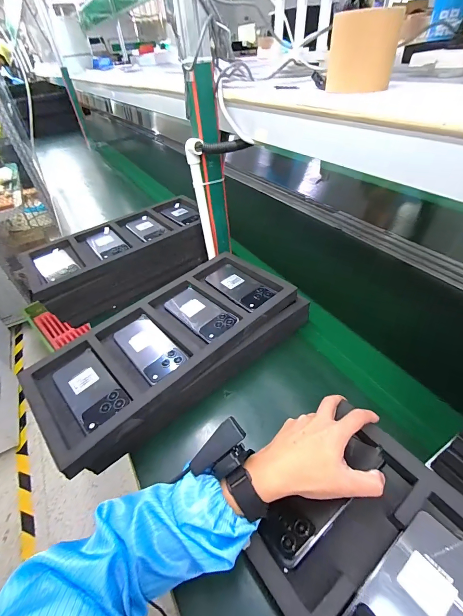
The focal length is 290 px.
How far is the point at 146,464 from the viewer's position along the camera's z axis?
0.454 meters

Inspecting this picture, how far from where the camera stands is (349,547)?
1.036 feet

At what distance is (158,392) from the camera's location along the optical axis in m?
0.429

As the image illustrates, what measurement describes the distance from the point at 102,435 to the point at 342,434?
1.012ft

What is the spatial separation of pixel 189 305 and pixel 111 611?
41.3 cm

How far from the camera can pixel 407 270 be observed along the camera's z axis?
2.182 feet

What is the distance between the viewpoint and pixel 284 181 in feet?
6.674

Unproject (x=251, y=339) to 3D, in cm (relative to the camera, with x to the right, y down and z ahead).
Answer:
(3.6, 5.6, 51.8)

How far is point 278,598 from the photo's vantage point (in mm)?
287

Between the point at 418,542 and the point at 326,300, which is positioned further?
the point at 326,300

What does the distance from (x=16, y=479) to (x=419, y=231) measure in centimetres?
178.4

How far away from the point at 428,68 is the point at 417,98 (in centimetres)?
12.7

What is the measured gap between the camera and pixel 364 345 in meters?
0.547

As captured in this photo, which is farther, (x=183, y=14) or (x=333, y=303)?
(x=333, y=303)

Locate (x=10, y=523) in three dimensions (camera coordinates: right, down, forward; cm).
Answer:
(-77.0, 75.0, 101.1)

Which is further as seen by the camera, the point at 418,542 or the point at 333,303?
the point at 333,303

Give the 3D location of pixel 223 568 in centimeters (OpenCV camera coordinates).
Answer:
(-0.8, 25.3, 28.1)

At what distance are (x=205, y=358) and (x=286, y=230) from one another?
0.507 m

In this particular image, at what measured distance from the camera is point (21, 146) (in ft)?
4.125

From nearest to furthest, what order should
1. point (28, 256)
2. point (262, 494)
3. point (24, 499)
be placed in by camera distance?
point (262, 494), point (28, 256), point (24, 499)

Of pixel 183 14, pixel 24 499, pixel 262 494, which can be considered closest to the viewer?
pixel 262 494

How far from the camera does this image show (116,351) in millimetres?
495

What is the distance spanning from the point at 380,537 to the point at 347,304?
1.712 ft
